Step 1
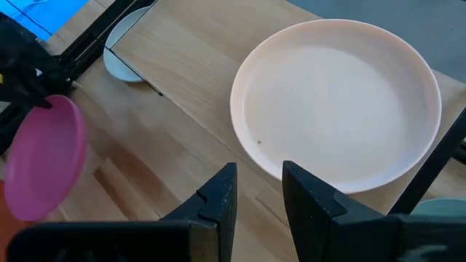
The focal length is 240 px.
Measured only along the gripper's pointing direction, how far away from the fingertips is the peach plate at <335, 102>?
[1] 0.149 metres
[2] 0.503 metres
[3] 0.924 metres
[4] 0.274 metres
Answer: 1
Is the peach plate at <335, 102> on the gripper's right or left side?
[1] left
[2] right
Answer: 2
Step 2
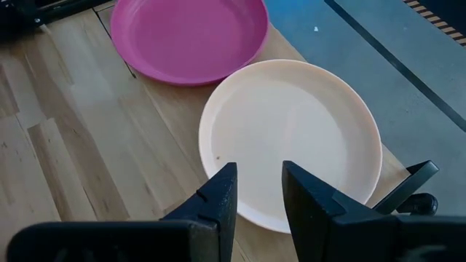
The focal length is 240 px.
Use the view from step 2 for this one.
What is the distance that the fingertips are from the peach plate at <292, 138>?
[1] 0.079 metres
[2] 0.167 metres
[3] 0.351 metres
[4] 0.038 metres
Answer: 2
